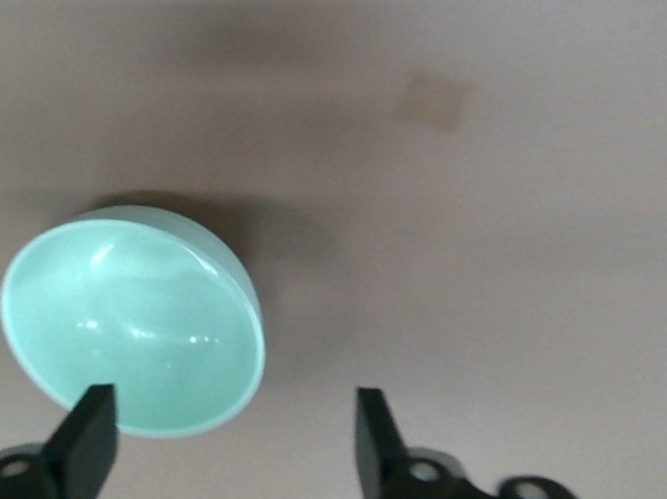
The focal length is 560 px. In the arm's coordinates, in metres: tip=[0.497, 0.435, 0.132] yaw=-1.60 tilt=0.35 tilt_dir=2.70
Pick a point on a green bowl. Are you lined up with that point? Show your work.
Green bowl: at (132, 318)
Where the gripper would land: (288, 217)
Error right in the image ≈ -0.082 m
Error up in the image ≈ -0.054 m
Image right, in the arm's axes = (cos(yaw), sin(yaw)) = (cos(-1.60), sin(-1.60)) = (-0.029, -1.000)
Image up, in the arm's axes = (-sin(yaw), cos(yaw)) = (1.000, -0.029)
Move = error right · image right + error up · image up = -0.082 · (-0.029, -1.000) + (-0.054) · (1.000, -0.029) = (-0.052, 0.084) m
New position = tip + move = (0.497, 0.435) + (-0.052, 0.084) = (0.445, 0.519) m
Length of the move = √((-0.052)² + 0.084²) = 0.099 m
Lined up (within 0.02 m)? 0.099 ≥ 0.02, so no
